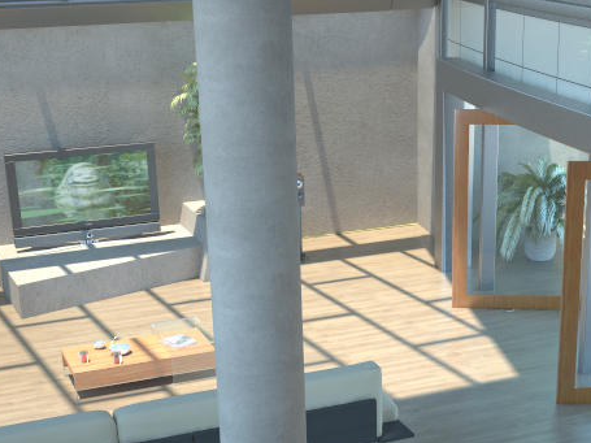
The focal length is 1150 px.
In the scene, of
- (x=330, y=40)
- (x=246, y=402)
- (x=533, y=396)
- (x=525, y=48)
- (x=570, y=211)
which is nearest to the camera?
(x=246, y=402)

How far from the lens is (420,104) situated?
14.2 metres

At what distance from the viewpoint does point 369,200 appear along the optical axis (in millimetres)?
14320

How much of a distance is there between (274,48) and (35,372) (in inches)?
251

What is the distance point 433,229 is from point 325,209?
1.34 metres

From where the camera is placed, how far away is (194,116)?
12678 millimetres

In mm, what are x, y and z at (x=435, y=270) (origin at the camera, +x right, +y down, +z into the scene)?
(1549, 543, 12660)

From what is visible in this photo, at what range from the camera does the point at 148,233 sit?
13186 mm

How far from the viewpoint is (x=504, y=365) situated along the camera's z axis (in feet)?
32.5

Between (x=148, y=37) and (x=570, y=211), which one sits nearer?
(x=570, y=211)

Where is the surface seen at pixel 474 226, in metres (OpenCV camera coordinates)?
(1.75, 0.05, 11.21)

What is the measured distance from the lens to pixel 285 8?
14.8 ft

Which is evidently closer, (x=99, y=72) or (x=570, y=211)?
(x=570, y=211)

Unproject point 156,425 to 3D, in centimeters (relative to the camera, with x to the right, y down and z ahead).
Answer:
(-85, 125, 703)

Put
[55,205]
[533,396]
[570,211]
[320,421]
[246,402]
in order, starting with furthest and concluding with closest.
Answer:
[55,205], [533,396], [570,211], [320,421], [246,402]

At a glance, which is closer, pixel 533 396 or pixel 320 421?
pixel 320 421

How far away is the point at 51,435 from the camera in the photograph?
681cm

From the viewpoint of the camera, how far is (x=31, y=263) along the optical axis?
12.2 m

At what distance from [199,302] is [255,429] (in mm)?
7060

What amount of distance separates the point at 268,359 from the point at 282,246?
1.58 feet

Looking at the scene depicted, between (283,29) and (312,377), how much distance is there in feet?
11.1

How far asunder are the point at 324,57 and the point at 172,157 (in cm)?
213

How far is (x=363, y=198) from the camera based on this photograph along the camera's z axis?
562 inches
